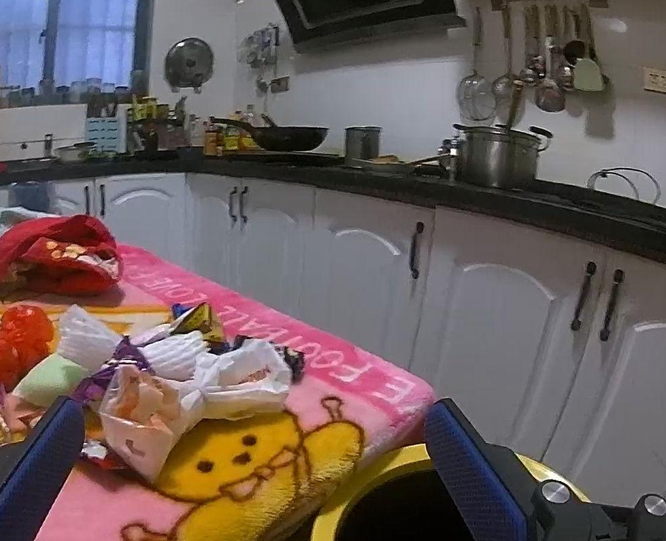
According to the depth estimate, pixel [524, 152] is 102.2 cm from the camera.
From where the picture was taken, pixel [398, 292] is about 99.1 cm away.
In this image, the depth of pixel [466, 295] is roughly 85.7 cm.
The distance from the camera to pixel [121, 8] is 185.3 cm.
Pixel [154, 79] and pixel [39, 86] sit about 65.0 cm from each other.
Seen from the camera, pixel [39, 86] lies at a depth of 161.4 cm.
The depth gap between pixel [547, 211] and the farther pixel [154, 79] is 129.8 cm.
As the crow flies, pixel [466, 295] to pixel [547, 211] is 25.7 cm.
